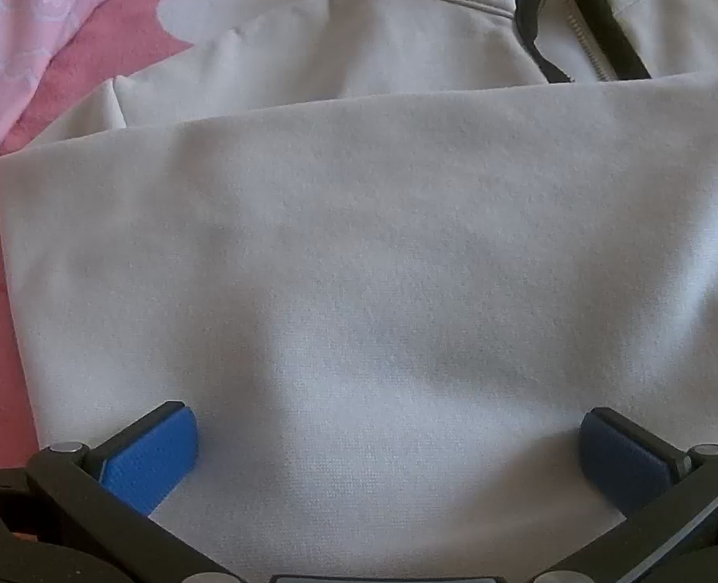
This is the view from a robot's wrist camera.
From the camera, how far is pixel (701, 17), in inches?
Estimated at 9.1 in.
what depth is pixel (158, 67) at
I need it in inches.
Close to 8.8 in.
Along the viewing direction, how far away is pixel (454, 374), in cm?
It's roughly 14.9 cm from the lens.
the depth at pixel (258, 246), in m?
Looks like 0.174 m.
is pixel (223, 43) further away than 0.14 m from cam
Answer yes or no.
Yes
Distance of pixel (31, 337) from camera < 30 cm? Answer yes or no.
Yes
